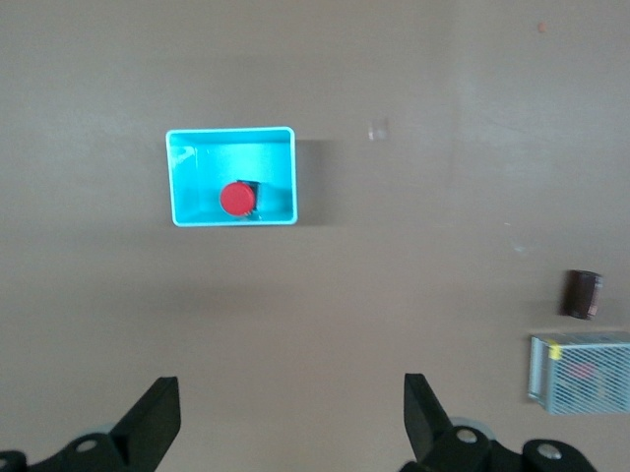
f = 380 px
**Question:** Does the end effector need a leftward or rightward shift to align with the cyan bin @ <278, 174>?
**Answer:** left

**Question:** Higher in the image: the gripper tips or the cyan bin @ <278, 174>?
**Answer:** the cyan bin @ <278, 174>

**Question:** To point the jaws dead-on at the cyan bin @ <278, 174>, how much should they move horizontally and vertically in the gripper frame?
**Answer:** 4.3 centimetres left; 11.8 centimetres up

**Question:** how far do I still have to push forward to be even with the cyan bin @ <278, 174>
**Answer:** 34.8 centimetres

